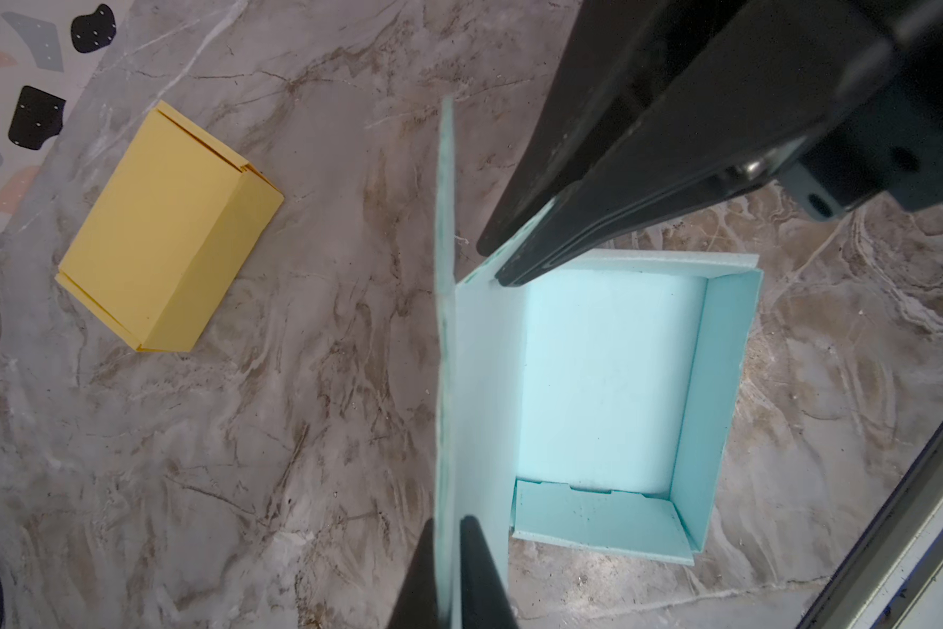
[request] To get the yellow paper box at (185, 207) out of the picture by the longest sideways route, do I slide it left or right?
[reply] right
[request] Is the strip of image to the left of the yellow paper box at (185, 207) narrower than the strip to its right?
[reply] yes
